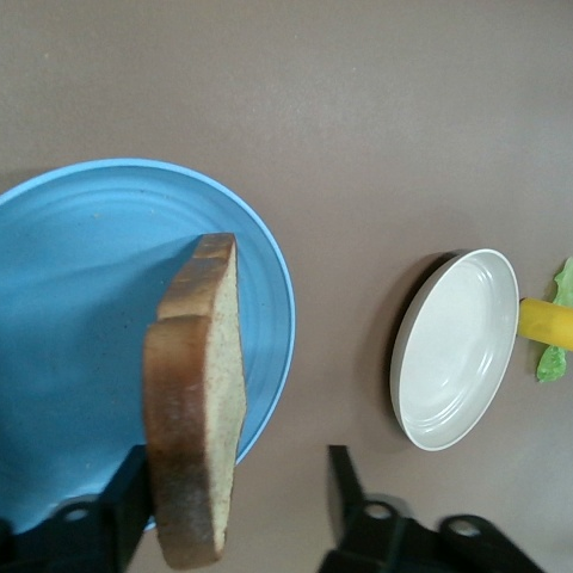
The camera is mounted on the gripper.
Prompt: Relative to the gripper's current aim, how far over and up or down is the slice?
Response: 1.1 centimeters left and 5.0 centimeters up.

